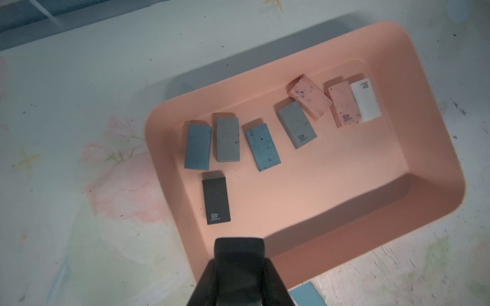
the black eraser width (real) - 1.0 inches
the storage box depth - 7.7 inches
